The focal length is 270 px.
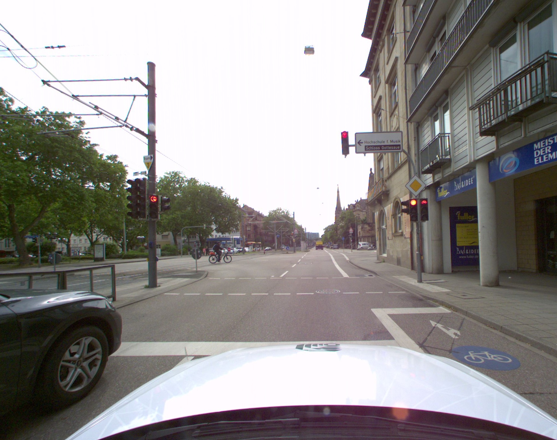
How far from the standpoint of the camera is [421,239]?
38.9ft

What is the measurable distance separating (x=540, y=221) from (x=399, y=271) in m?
5.98

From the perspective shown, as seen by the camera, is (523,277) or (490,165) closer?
(490,165)

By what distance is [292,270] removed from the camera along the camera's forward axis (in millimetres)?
16176

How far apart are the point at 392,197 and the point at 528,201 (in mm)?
6911

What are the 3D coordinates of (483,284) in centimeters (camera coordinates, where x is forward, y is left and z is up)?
(753, -637, -198)

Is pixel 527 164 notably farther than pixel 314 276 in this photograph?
No

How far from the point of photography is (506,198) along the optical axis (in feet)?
36.0

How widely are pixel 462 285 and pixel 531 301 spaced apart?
2663 mm

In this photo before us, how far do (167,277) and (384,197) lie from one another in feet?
44.0

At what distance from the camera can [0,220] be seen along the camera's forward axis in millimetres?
40221

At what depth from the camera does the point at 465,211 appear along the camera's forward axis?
11263mm

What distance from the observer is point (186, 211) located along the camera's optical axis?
70172 mm

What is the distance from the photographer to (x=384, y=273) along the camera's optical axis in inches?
484

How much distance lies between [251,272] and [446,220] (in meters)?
10.2

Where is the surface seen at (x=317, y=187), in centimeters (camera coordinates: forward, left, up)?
(3722, -545, 437)

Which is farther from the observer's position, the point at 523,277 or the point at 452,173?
the point at 452,173

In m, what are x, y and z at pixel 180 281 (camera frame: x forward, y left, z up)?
(11.54, 3.93, -2.53)

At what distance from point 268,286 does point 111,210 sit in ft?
127

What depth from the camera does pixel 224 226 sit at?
257 feet

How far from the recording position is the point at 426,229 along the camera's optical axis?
11543mm

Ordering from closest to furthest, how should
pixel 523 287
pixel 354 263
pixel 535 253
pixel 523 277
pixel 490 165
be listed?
pixel 523 287, pixel 490 165, pixel 523 277, pixel 535 253, pixel 354 263

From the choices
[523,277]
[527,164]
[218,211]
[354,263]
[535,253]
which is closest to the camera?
[527,164]
